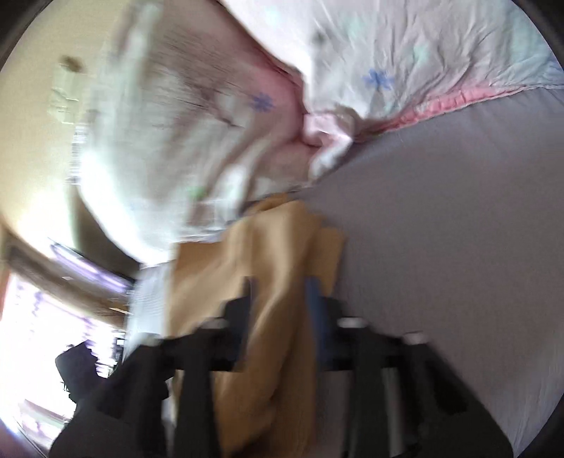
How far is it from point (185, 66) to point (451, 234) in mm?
281

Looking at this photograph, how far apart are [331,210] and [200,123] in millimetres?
169

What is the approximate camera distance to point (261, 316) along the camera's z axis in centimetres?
12.5

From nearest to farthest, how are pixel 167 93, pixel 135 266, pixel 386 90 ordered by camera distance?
1. pixel 386 90
2. pixel 167 93
3. pixel 135 266

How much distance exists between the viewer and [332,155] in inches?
8.30

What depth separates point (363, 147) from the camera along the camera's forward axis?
0.705 ft

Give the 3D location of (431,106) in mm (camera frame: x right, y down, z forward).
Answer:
(153, -127, 154)

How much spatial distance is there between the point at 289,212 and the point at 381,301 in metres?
0.098

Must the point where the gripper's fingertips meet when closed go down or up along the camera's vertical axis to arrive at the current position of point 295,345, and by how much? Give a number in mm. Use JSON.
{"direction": "down", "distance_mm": 40}

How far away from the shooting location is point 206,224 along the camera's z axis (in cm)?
30.6

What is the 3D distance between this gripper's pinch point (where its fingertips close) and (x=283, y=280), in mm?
10

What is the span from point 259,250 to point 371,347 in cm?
12.0

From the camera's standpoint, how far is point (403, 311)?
0.122 m

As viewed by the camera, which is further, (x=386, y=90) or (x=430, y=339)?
(x=386, y=90)

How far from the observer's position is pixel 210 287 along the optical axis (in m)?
0.191

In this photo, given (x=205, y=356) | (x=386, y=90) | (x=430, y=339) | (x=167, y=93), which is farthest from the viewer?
(x=167, y=93)

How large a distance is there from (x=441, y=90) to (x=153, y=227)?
16.63 inches

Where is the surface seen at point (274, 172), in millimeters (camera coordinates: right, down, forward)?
(-9, -66, 237)

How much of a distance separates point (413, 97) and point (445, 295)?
17.2cm

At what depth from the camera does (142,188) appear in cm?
25.2

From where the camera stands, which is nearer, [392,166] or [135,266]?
[392,166]

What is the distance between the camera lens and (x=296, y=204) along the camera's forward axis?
17.6 cm

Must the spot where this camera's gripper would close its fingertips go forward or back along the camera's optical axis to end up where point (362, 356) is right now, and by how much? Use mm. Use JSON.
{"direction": "back", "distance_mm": 67}

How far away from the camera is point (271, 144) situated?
0.226 m

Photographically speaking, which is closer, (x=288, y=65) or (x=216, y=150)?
(x=288, y=65)

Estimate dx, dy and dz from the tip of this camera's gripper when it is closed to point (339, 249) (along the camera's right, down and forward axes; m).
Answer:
(0.045, -0.021, 0.043)

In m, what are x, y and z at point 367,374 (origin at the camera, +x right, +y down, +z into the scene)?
(0.027, 0.046, 0.054)
